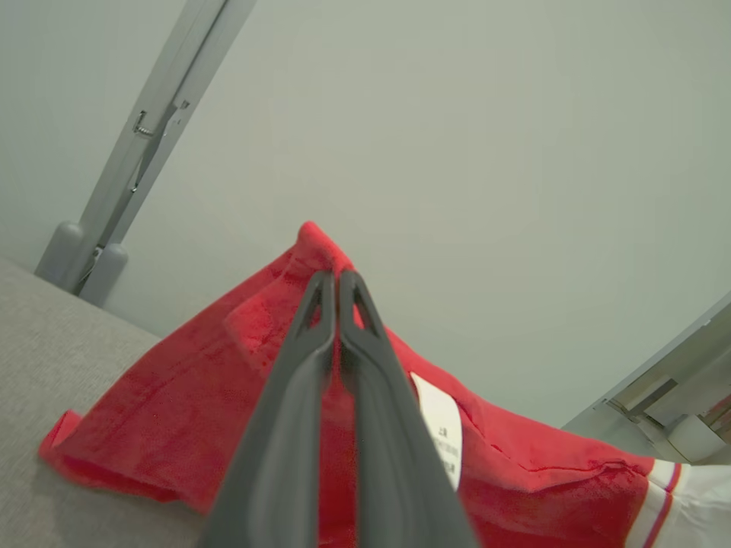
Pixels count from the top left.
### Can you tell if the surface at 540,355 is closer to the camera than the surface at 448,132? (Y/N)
N

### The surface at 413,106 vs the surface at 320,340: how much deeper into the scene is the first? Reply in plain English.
The range offset of the surface at 413,106 beyond the surface at 320,340 is 17.6 inches.

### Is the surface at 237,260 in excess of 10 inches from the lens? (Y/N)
Y

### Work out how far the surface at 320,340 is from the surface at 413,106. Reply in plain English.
The straight-line distance between the surface at 320,340 and the surface at 413,106 is 20.4 inches.

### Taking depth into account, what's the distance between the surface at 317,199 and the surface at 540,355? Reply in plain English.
Straight-line distance, the surface at 317,199 to the surface at 540,355: 20.1 inches.

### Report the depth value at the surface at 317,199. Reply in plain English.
In this image, the depth of the surface at 317,199 is roughly 22.1 inches.

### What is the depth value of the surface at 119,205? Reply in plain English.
The z-distance from the camera to the surface at 119,205 is 19.9 inches.

